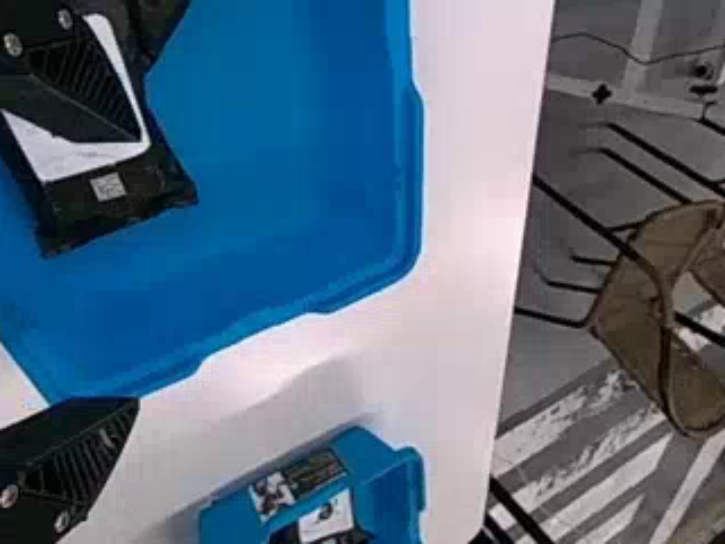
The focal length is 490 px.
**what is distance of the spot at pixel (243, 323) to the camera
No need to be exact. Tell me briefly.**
Around 0.3 metres.

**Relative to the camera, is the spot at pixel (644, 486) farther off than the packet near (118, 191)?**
Yes.

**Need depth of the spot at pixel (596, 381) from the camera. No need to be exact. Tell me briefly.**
Depth: 2.9 metres.

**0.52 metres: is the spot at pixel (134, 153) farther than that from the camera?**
No.

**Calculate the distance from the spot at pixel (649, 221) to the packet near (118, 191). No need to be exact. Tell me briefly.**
Just about 1.4 metres.

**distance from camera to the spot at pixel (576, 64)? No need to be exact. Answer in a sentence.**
The camera is 1.6 metres from the spot at pixel (576, 64).

